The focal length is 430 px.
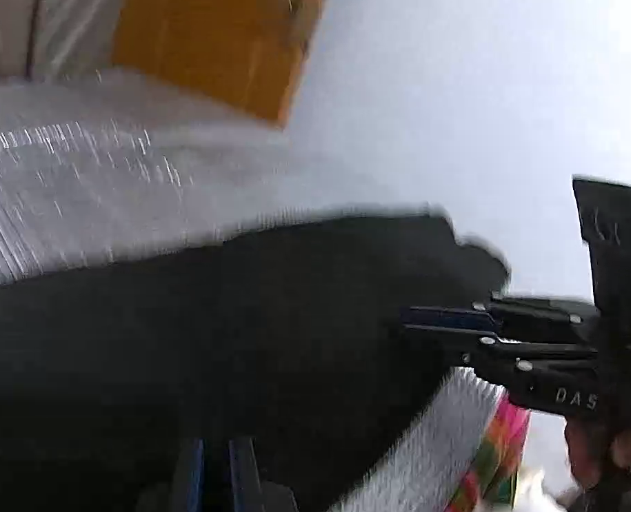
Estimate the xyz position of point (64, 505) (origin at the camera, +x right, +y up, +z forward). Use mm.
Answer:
(-68, -69, 88)

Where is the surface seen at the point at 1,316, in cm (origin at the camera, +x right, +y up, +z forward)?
(-12.4, -2.0, 13.4)

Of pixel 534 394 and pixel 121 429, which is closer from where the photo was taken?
pixel 121 429

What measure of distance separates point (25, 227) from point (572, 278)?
109.9cm

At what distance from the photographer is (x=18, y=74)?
1283 mm

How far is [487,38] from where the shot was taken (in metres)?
0.946

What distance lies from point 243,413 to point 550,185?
103.8 centimetres

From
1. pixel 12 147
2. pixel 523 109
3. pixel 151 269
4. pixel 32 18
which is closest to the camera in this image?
pixel 151 269

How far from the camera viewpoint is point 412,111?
3.668ft

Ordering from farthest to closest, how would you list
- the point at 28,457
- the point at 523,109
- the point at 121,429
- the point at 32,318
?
the point at 523,109
the point at 32,318
the point at 121,429
the point at 28,457

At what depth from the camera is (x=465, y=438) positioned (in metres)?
0.190

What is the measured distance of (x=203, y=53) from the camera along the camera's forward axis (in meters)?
1.228

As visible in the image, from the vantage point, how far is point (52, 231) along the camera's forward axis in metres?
0.203

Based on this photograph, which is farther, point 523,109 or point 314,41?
point 314,41

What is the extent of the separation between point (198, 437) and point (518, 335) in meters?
0.171

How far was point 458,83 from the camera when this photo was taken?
1.021 meters

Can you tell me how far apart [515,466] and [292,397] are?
37.7 cm

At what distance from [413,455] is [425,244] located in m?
0.229

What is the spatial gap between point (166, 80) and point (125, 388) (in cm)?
148.2

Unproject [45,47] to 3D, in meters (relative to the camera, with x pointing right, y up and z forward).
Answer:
(-1.003, 0.919, 1.317)

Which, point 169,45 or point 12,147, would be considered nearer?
point 12,147

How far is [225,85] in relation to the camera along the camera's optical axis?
119.6 cm

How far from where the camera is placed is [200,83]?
1261 mm
